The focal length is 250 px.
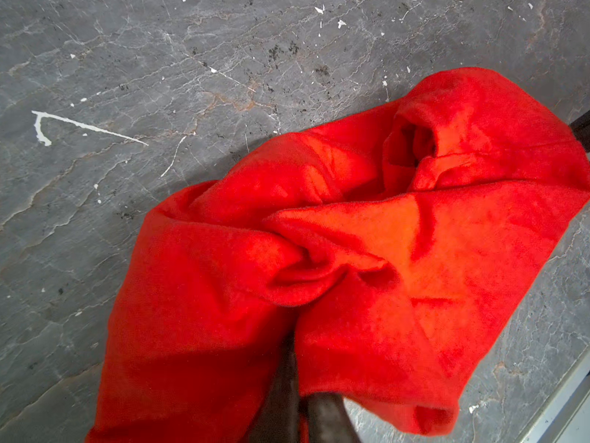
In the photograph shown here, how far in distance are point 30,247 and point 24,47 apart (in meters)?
0.132

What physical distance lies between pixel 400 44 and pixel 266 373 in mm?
299

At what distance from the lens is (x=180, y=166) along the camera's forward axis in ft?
0.571

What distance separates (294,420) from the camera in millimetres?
65

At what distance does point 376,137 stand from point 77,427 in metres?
0.238

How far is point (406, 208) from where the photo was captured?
125mm

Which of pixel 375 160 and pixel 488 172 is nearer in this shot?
pixel 488 172

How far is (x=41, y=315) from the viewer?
0.462 feet

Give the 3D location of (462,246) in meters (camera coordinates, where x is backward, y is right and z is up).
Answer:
(-0.127, 0.088, -0.012)

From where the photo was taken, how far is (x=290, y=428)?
0.206ft

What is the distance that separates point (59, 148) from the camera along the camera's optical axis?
0.162 m

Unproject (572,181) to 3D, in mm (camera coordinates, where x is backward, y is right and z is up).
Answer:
(-135, 160, 22)

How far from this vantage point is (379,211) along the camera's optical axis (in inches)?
4.62

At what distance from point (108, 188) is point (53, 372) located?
0.096 meters

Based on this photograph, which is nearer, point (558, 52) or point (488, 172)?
point (488, 172)

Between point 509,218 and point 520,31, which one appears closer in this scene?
point 509,218

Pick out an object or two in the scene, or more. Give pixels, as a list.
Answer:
- cloth (353, 249)

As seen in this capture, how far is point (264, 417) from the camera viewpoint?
64mm
